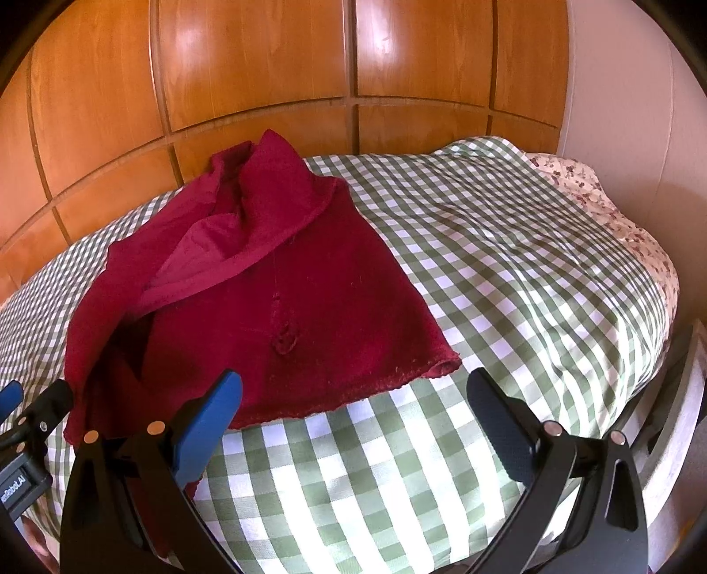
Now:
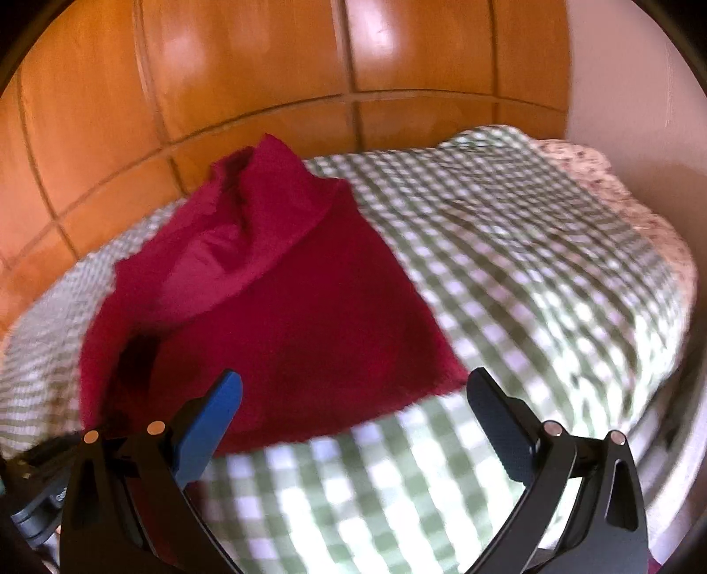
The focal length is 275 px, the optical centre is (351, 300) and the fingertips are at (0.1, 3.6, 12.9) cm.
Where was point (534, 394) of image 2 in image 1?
[520, 381]
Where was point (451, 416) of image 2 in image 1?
[443, 398]
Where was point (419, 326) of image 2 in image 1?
[411, 314]
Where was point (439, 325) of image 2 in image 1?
[431, 314]
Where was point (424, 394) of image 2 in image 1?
[416, 375]
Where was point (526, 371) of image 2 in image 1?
[511, 360]
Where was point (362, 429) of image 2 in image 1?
[357, 406]
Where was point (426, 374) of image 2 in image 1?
[418, 357]
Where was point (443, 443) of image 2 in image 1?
[435, 423]
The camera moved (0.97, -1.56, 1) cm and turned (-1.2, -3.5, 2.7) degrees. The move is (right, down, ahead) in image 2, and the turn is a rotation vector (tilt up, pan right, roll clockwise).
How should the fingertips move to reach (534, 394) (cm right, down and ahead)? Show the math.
In image 1: (520, 381)
Lens distortion: too large to triangulate
Depth by eye ≈ 15.1 cm
Right of the camera ≈ 12.7 cm
Down from the camera ≈ 6.5 cm
Offset = (right, down, depth) - fingertips = (12.7, 6.5, 15.1) - (0.1, 3.6, 12.9) = (12.6, 2.9, 2.2) cm
Would closing now pinch that exact spot? no
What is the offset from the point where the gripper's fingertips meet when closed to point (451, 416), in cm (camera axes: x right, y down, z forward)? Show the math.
In image 1: (443, 398)
Lens distortion: too large to triangulate
Depth by eye ≈ 15.3 cm
Right of the camera ≈ 6.3 cm
Down from the camera ≈ 7.3 cm
Offset = (right, down, depth) - fingertips = (6.3, 7.3, 15.3) - (0.1, 3.6, 12.9) = (6.2, 3.7, 2.4) cm
Would closing now pinch that exact spot? no
